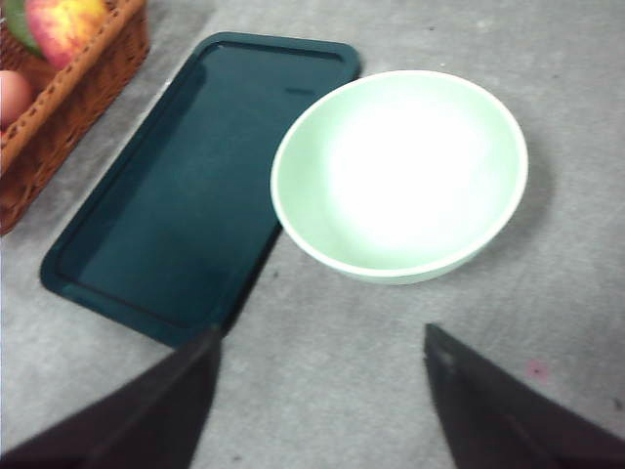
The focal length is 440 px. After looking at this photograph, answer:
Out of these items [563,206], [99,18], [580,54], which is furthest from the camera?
[99,18]

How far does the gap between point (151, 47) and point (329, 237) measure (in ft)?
0.996

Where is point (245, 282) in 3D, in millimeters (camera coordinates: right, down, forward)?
(-49, 32, 284)

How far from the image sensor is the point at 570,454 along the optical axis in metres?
0.067

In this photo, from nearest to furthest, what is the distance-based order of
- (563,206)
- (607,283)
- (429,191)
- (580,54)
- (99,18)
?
(607,283) < (563,206) < (429,191) < (580,54) < (99,18)

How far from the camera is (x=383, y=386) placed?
241 mm

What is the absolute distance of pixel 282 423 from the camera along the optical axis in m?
0.243

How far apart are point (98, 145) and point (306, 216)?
23.2 centimetres

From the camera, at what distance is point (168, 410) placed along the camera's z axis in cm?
8.9

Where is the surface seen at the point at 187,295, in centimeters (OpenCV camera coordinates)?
(-8.8, 4.1, 29.2)

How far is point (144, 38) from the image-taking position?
41.9 cm

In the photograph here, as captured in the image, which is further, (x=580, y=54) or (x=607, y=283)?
(x=580, y=54)

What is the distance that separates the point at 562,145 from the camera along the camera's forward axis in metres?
0.286

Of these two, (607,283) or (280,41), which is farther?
(280,41)

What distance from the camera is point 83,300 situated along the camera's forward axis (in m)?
0.305

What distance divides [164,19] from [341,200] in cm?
30.8

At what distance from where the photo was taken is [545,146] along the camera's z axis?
289mm

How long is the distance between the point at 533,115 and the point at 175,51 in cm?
32.7

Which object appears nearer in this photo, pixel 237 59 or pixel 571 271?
pixel 571 271

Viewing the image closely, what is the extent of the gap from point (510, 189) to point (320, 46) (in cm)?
22.1

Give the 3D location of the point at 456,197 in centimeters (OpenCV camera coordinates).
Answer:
(8.8, -2.3, 28.7)

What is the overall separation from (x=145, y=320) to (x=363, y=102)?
200 millimetres

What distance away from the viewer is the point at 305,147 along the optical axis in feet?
0.915
